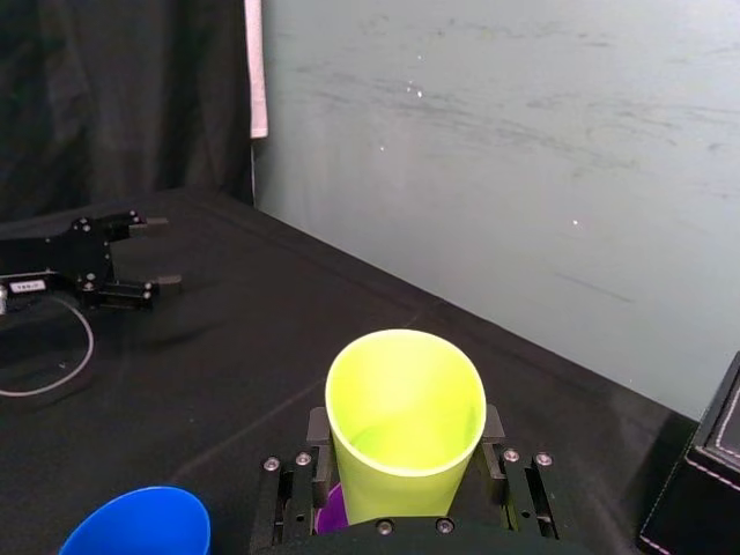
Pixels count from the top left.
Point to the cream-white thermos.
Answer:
not in frame
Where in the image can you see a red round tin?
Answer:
no red round tin visible
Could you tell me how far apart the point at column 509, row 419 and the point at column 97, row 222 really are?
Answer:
40.0 cm
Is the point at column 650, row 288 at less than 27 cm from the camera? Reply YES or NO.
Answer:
NO
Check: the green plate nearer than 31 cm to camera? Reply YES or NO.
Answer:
no green plate in view
